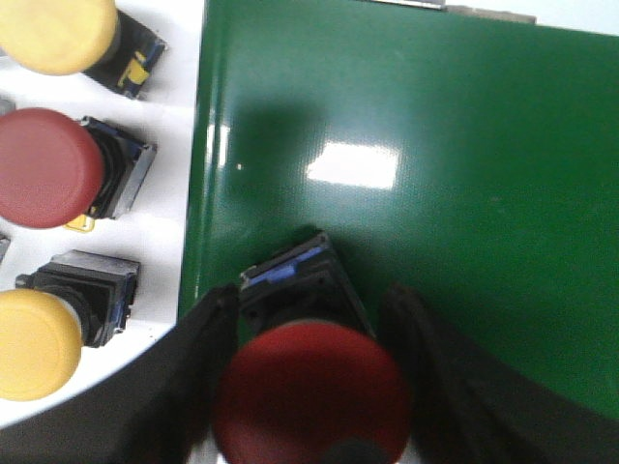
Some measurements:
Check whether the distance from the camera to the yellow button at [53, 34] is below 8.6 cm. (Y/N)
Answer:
N
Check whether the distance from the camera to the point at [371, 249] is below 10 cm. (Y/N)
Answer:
N
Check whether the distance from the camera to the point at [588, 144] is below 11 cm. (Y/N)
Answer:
N
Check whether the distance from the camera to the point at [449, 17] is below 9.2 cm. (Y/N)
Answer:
N
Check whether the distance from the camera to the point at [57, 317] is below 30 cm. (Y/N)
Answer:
Y
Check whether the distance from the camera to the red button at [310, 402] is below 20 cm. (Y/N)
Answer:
Y
